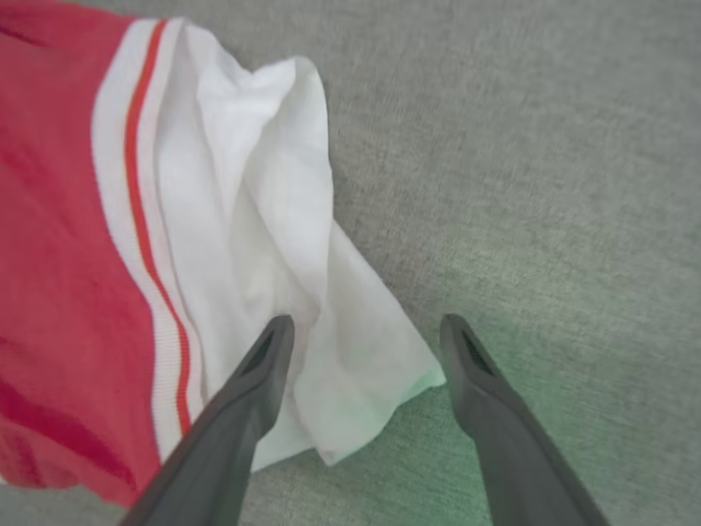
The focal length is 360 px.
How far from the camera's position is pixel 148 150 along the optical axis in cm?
10.6

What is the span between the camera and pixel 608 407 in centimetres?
10.9

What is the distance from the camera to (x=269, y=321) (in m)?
0.101

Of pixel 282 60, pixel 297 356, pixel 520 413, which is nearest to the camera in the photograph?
pixel 520 413

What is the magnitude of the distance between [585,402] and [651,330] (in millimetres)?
31

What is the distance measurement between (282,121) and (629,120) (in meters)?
0.117

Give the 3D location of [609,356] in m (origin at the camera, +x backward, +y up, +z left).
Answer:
(-0.111, -0.029, -0.081)

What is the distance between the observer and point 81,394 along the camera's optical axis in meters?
0.109

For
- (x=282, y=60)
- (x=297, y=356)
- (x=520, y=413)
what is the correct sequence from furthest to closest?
(x=282, y=60) > (x=297, y=356) > (x=520, y=413)

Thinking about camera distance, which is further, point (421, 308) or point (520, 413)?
point (421, 308)

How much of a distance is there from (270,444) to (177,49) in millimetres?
120

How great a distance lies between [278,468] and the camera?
0.380 ft

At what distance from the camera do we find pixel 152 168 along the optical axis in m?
0.106

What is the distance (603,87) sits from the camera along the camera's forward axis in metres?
0.123

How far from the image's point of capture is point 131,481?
106 millimetres

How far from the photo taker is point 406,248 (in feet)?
0.389

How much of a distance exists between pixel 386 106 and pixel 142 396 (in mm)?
120

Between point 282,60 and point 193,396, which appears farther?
point 282,60

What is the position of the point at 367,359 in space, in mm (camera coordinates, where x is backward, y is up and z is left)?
(-105, -28, -5)

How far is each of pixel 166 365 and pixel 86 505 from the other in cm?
6.6

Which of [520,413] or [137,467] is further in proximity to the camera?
[137,467]

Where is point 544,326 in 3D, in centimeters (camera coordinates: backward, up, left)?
(-11.3, -2.0, -6.1)

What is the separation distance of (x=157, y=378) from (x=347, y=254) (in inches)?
2.60
